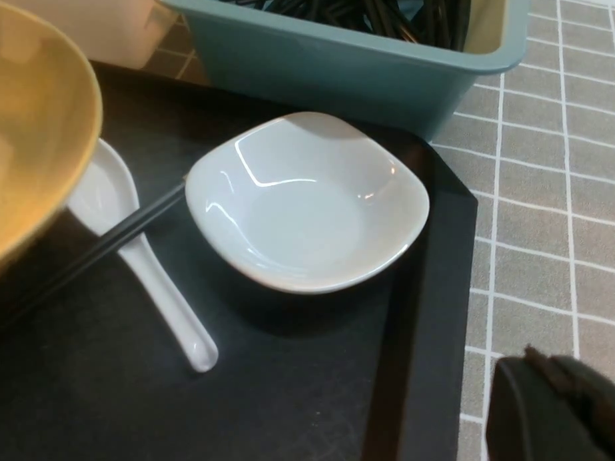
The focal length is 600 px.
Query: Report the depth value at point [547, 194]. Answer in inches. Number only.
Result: 16.2
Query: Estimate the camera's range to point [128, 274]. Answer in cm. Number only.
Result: 34.3
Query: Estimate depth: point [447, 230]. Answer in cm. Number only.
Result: 33.9
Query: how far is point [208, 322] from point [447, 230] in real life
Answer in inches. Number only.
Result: 5.6
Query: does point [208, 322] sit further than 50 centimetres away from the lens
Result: no
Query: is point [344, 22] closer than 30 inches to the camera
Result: yes
